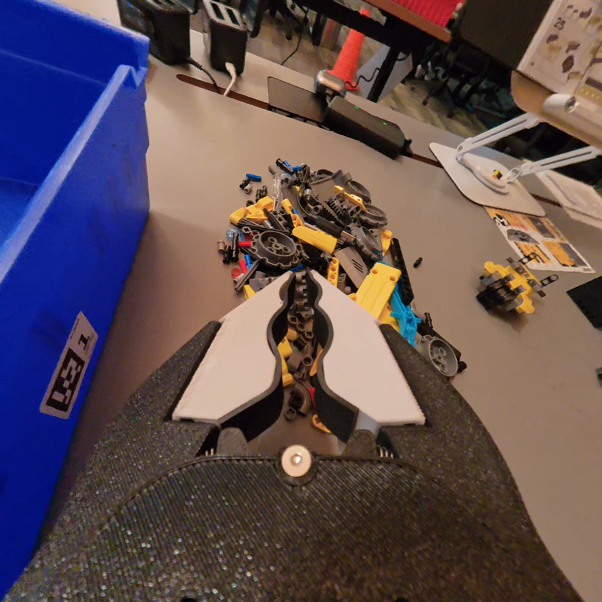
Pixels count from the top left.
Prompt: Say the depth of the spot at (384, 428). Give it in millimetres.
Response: 62 mm

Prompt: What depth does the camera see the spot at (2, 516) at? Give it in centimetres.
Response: 7.6 cm

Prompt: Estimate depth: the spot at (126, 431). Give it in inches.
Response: 2.4 in

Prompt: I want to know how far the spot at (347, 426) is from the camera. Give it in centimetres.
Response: 6.9 cm

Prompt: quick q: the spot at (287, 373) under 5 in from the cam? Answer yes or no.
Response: no

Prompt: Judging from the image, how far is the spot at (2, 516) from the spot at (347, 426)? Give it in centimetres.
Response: 10.7 cm

